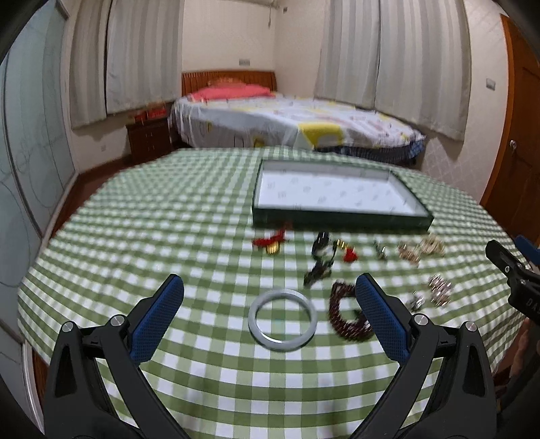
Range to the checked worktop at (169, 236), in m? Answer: 0.291 m
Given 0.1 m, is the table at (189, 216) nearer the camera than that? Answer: No
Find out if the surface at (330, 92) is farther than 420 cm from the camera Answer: No
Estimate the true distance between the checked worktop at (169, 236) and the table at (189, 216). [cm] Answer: 5.7 cm
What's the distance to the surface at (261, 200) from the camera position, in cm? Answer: 37.9 cm
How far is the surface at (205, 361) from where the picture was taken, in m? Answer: 0.152 m
